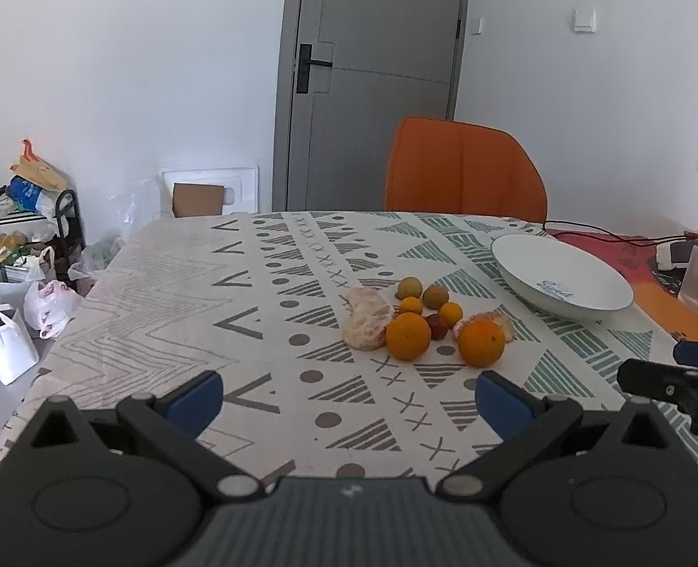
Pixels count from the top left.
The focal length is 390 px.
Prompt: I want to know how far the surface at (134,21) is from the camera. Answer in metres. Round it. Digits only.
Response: 1.19

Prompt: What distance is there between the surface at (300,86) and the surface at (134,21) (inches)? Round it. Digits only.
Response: 33

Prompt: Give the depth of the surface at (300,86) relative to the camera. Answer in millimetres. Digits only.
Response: 1548

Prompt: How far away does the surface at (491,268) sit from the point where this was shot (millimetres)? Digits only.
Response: 497

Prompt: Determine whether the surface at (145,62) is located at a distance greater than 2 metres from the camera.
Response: No.

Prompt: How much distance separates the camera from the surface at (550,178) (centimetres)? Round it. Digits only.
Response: 119

